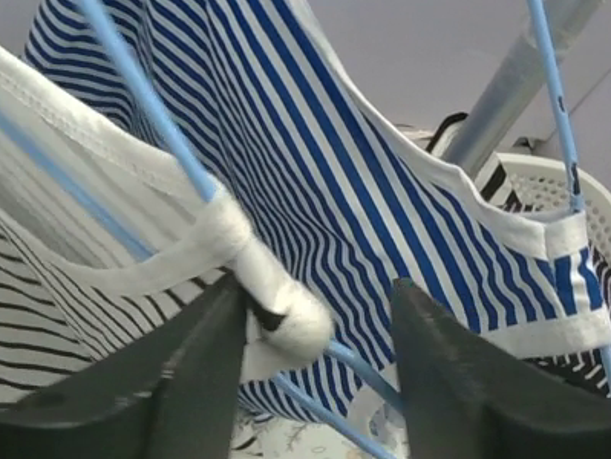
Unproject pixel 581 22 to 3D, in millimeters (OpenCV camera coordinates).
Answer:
(114, -86, 243)

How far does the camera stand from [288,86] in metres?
0.25

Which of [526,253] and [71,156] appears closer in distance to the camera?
[71,156]

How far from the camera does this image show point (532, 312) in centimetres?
21.5

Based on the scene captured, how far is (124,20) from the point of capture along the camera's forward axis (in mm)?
311

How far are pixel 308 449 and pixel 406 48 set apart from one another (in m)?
0.40

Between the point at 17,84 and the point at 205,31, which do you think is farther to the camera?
the point at 205,31

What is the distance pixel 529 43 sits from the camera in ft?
0.85

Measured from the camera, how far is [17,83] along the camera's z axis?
138 mm

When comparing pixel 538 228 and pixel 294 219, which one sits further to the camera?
pixel 294 219

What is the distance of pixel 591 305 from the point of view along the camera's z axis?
0.20m

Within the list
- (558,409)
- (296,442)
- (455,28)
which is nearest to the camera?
(558,409)

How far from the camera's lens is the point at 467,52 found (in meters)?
0.63

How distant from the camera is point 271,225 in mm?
300

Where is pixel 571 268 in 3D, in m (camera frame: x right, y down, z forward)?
(0.089, 0.013, 0.197)

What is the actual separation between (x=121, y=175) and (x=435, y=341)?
81 millimetres

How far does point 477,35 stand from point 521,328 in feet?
1.54

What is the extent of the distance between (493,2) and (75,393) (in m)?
0.59

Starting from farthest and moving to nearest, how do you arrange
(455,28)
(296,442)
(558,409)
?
(455,28) > (296,442) > (558,409)

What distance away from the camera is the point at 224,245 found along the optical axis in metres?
0.13

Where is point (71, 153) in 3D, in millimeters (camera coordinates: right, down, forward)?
(-55, -18, 143)

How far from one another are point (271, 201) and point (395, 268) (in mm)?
72
